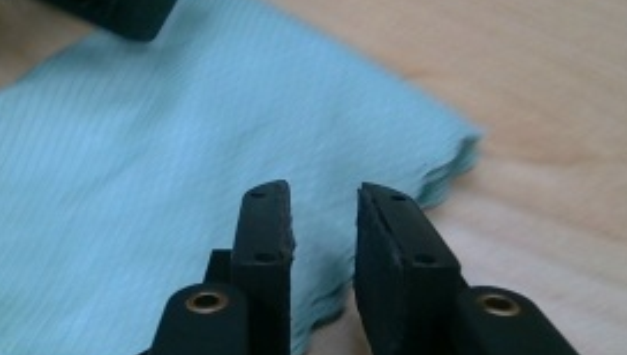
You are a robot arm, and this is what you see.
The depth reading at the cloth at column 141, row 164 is 14.3 cm.
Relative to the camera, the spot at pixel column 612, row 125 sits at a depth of 14.3 cm.
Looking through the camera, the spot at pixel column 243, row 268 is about 6.9 cm away.
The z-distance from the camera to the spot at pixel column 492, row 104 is 15.0 cm.
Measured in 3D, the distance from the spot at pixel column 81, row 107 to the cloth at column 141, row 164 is 2.9 cm.
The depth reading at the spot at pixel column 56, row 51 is 18.0 cm.
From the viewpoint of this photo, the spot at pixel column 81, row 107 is 15.1 cm away.
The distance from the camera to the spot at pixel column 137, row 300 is 11.9 cm.
